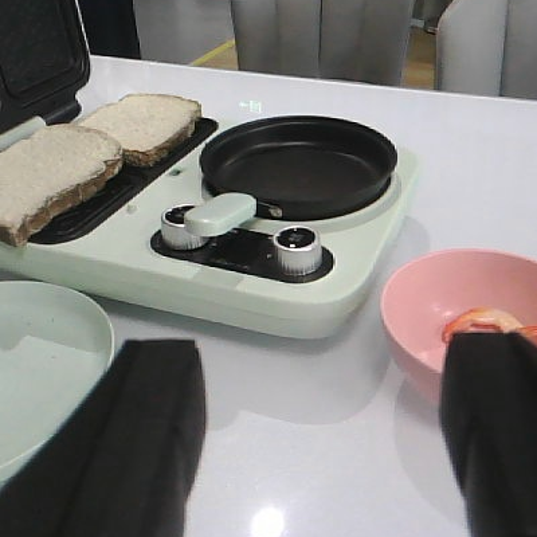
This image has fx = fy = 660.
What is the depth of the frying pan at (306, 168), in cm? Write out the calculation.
Real size ≈ 15.5 cm
Edge pixels: (202, 167), (394, 167)
Size in pixels = 394 - 202 = 192 px
Depth = focal length × real size / size in pixels = 660 × 15.5 / 192 = 53.3 cm
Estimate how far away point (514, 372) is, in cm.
9.7
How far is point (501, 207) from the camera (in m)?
0.63
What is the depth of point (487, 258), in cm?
45.4
